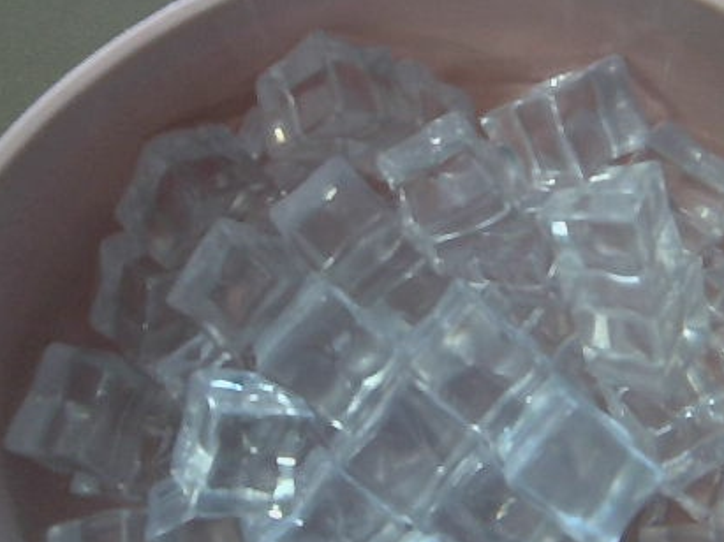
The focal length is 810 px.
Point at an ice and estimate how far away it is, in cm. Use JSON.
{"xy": [242, 444], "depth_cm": 16.9}
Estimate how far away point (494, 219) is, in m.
0.170
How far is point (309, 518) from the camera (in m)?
0.170
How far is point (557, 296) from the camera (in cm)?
17.2
